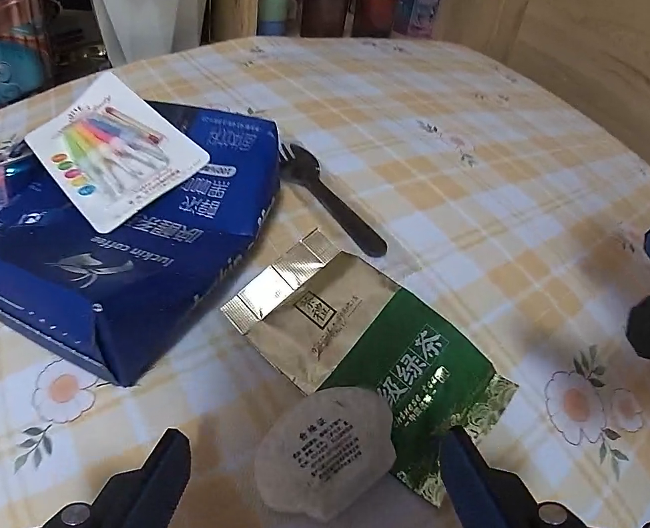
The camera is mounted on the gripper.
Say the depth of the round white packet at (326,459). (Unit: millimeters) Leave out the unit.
118
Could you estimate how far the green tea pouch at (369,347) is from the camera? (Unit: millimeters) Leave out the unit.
146
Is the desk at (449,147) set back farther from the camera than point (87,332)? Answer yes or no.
Yes.
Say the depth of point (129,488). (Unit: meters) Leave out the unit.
0.073
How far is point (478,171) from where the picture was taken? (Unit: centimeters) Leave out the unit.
29.1
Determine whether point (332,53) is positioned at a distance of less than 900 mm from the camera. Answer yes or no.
Yes.
